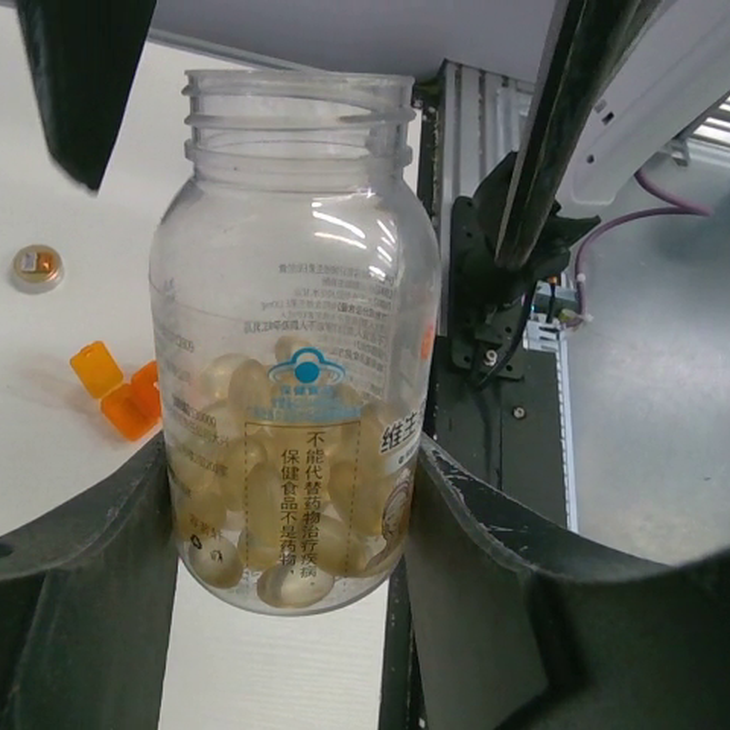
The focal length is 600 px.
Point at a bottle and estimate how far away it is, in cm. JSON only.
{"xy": [294, 251], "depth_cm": 8.9}
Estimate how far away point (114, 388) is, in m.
0.451
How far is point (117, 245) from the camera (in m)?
0.528
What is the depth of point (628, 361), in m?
0.573
